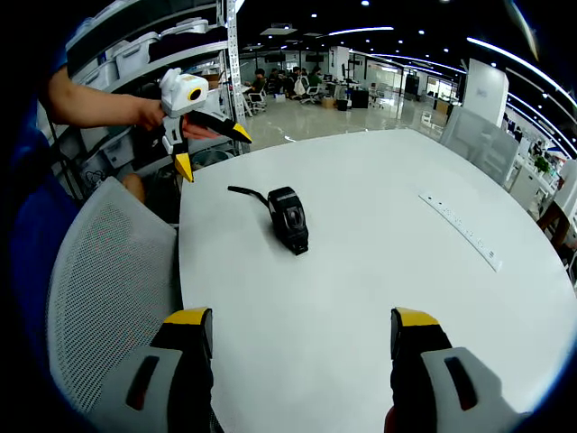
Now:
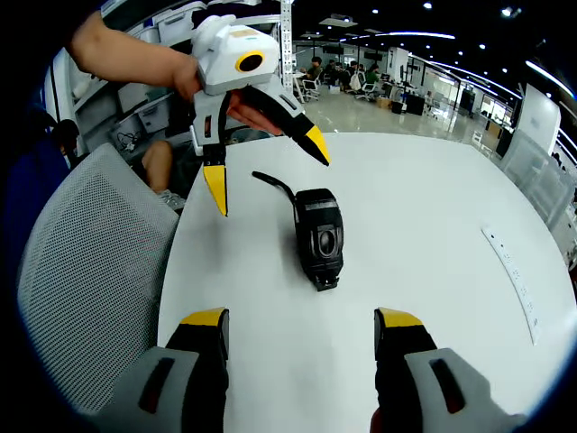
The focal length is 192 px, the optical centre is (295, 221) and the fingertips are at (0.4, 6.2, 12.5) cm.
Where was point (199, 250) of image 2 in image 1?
[203, 250]
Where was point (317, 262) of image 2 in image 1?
[291, 233]
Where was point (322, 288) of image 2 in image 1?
[298, 252]
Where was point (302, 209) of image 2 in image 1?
[275, 201]
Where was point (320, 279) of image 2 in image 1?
[295, 246]
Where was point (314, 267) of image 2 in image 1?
[289, 238]
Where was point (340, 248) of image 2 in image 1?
[304, 222]
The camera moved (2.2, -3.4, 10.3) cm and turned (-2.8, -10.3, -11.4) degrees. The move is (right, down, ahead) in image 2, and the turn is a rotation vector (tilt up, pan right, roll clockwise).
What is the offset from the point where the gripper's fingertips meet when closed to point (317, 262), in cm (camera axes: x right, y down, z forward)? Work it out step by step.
In image 1: (291, 233)
Lens distortion: small
Without the rotation = (291, 233) rotated by (2.8, 10.3, 11.4) degrees = (324, 226)
Disparity in y = 226 − 262 = -36 px
Pixels from centre = 226 − 221 = 5 px
Depth = (focal length × move down − pixels from centre × move ahead) ÷ disparity = (192 × (-3.4) − 5 × 10.3) ÷ (-36) = (-652.8 − 51.5) ÷ (-36) = -704.3 ÷ (-36) = 19.6 cm
Right of the camera = (x − centre x) × depth ÷ focal length = (317 − 295) × 19.6 ÷ 192 = 2.2 cm
Down from the camera = (y − centre y) × depth ÷ focal length = (262 − 221) × 19.6 ÷ 192 = 4.2 cm
Offset = (right, down, depth) − fingertips = (2.2, 4.2, 19.6) − (0.4, 6.2, 12.5) = (1.8, -2.0, 7.1) cm
Between the fingers? no
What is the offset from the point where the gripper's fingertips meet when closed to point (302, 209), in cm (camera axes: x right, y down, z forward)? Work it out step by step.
In image 1: (275, 201)
Lens distortion: small
Without the rotation = (275, 201) rotated by (2.8, 10.3, 11.4) degrees = (315, 191)
Disparity in y = 191 − 209 = -18 px
Pixels from centre = 191 − 221 = -30 px
Depth = (focal length × move down − pixels from centre × move ahead) ÷ disparity = (192 × (-3.4) − (-30) × 10.3) ÷ (-18) = (-652.8 − (-309)) ÷ (-18) = -343.8 ÷ (-18) = 19.1 cm
Right of the camera = (x − centre x) × depth ÷ focal length = (302 − 295) × 19.1 ÷ 192 = 0.7 cm
Down from the camera = (y − centre y) × depth ÷ focal length = (209 − 221) × 19.1 ÷ 192 = -1.2 cm
Offset = (right, down, depth) − fingertips = (0.7, -1.2, 19.1) − (0.4, 6.2, 12.5) = (0.3, -7.4, 6.6) cm
Between the fingers? no
